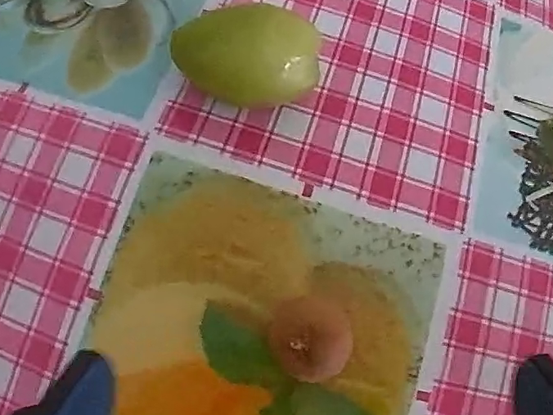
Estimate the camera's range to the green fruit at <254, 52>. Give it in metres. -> Close to 0.161 metres.
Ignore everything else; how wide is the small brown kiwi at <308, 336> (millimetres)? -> 25 millimetres
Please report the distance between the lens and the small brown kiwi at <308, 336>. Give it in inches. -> The small brown kiwi at <308, 336> sits about 5.6 inches away.
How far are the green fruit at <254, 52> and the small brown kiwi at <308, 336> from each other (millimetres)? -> Straight line: 92 millimetres.
